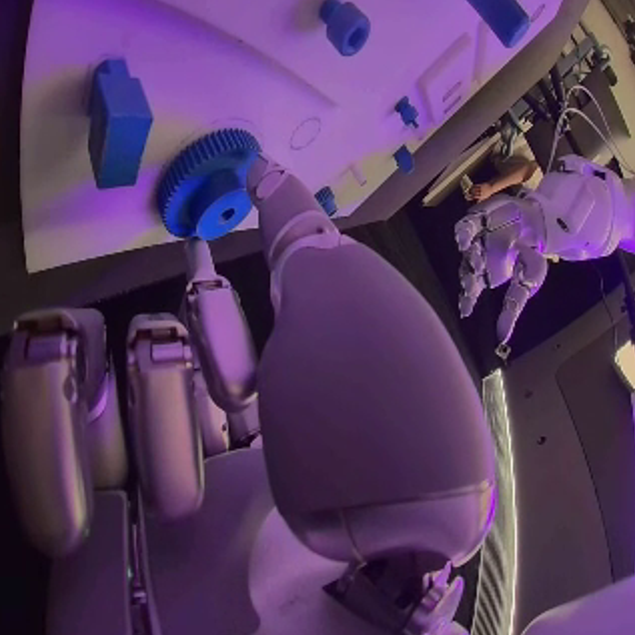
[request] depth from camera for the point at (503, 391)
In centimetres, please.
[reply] Maybe 242.0 centimetres.
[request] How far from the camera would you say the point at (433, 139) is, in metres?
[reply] Roughly 0.340 metres.
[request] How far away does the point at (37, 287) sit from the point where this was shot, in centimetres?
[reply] 9.1 centimetres.
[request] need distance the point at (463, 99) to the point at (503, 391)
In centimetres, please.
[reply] I'd say 289.5 centimetres.
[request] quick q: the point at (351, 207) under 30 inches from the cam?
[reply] yes
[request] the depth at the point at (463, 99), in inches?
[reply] 9.9 inches from the camera.
